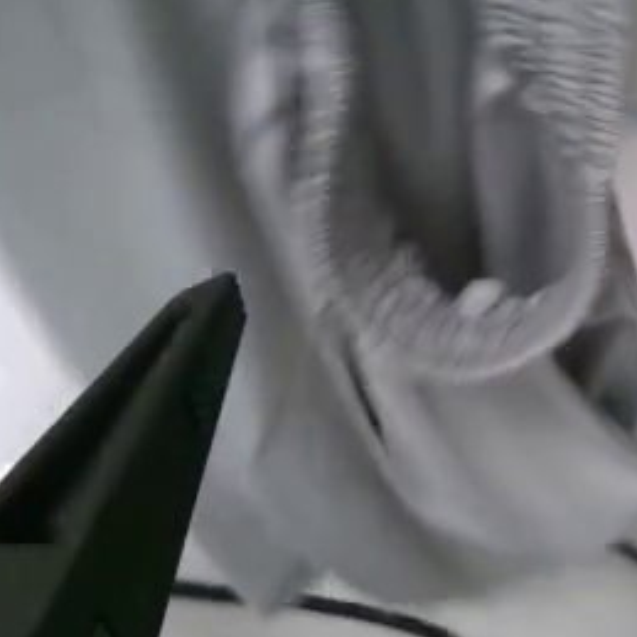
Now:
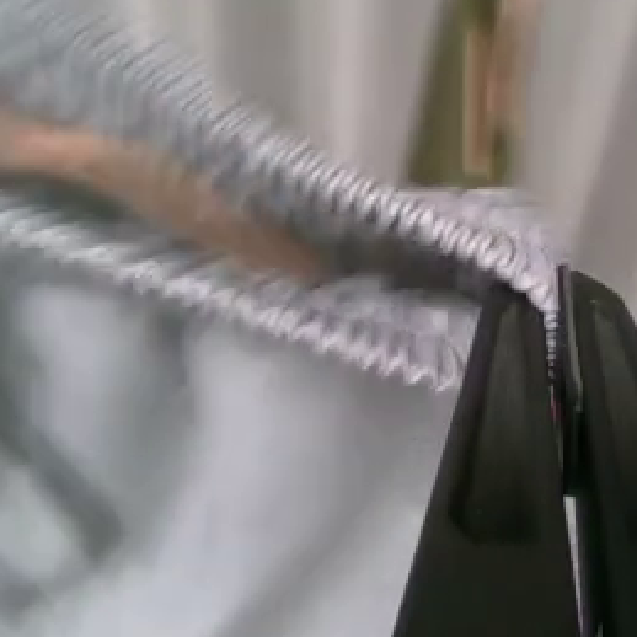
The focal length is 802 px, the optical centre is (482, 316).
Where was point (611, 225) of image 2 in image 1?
out of view
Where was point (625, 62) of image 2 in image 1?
out of view
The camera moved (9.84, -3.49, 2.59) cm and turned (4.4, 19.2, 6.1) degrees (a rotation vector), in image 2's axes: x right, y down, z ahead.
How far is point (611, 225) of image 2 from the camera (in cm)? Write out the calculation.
In image 1: out of view, so can't triangulate
Estimated depth ≈ 127.2 cm
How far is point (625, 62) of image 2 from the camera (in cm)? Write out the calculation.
In image 1: out of view, so can't triangulate
Estimated depth ≈ 106.5 cm
